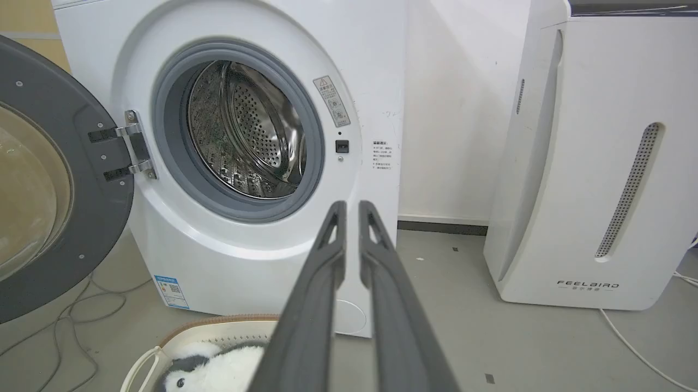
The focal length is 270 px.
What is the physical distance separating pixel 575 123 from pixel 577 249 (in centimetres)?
29.5

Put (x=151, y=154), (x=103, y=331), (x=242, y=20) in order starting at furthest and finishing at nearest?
(x=103, y=331) → (x=151, y=154) → (x=242, y=20)

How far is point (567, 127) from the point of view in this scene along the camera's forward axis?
49.1 cm

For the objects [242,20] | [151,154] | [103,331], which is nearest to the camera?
[242,20]

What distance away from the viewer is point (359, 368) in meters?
0.579

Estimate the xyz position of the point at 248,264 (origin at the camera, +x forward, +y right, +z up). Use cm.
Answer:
(57.8, -21.6, -15.5)

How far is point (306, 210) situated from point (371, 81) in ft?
0.853

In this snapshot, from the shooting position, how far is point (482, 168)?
0.891 m

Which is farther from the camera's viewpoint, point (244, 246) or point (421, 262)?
point (421, 262)

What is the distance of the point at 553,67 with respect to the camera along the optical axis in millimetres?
489

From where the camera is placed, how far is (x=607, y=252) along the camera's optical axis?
1.917 feet

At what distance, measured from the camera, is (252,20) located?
38.7cm

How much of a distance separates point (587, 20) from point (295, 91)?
50.0 centimetres

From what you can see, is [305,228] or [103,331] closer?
[305,228]

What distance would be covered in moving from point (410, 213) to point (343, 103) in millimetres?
674

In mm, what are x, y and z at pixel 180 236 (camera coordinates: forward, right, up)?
(580, -368, -94)

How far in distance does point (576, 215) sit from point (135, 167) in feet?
2.958

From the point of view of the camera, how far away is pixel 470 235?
101.1cm

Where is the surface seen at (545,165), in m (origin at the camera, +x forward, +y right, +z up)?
(0.547, 0.405, 0.058)

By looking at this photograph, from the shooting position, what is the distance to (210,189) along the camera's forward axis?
1.884 feet

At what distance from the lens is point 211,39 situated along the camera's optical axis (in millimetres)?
416

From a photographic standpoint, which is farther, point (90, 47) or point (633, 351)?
point (633, 351)

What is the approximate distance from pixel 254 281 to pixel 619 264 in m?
0.831
